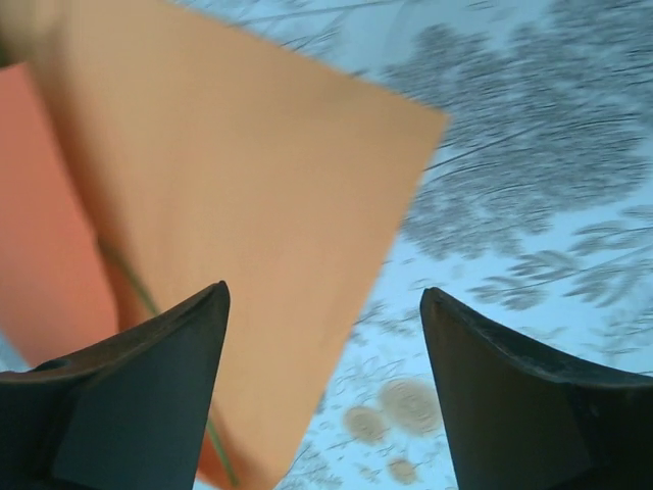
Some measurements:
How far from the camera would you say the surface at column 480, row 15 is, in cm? Close to 16.3cm.
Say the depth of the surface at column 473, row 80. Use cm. Estimated at 17.1cm.
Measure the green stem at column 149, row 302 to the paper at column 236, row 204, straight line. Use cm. I get 14.2cm.
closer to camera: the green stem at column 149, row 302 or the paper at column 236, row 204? The paper is closer.
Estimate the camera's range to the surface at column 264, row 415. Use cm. I'd say 31.1cm.
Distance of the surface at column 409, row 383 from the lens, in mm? Approximately 237mm.
